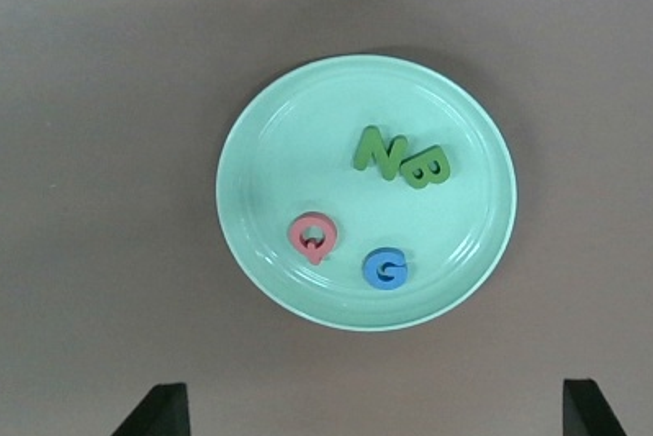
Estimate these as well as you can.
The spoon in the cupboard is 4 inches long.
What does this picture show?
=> It shows a round plate with four toy letters on it, lying on a plain greyish-brown surface, with dark gripper tips at the bottom edge.
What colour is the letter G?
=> The letter G is blue.
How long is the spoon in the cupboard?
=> The spoon in the cupboard is 4 inches long.
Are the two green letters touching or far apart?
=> Touching or nearly touching
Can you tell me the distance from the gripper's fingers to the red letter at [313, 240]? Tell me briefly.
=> 29.3 centimeters from the fingertips.
